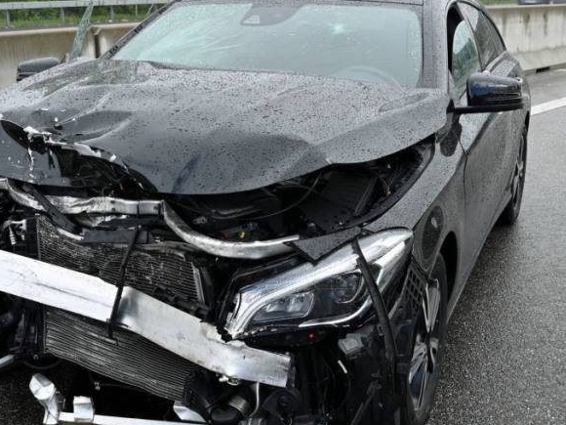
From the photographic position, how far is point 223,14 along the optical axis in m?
4.55

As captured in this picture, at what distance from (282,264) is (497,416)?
1442mm

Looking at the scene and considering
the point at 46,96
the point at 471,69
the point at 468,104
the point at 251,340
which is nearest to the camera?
the point at 251,340

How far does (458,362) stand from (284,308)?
1737 millimetres

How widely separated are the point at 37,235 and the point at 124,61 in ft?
4.92

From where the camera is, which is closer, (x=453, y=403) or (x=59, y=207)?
(x=59, y=207)

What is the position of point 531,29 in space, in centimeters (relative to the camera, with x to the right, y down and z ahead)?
(451, -334, 1570)

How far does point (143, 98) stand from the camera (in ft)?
10.5

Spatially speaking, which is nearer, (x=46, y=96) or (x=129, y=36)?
(x=46, y=96)

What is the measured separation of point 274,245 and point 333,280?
0.71ft

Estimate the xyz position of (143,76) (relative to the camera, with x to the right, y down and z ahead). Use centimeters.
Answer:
(-62, -61, 367)

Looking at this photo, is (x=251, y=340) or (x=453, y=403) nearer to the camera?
(x=251, y=340)

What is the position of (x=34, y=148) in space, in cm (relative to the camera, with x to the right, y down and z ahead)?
(-89, -23, 292)

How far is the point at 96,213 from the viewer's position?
112 inches

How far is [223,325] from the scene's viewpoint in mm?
2590

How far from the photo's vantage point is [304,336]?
2.56 meters

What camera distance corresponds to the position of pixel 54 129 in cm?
291

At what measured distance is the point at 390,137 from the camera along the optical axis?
3103 millimetres

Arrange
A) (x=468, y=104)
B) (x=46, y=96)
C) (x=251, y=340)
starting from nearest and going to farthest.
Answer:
1. (x=251, y=340)
2. (x=46, y=96)
3. (x=468, y=104)

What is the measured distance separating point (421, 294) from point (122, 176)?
3.74 feet

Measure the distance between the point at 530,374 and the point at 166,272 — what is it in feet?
6.64

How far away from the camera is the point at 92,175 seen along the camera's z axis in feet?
9.32

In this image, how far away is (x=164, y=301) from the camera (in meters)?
2.72
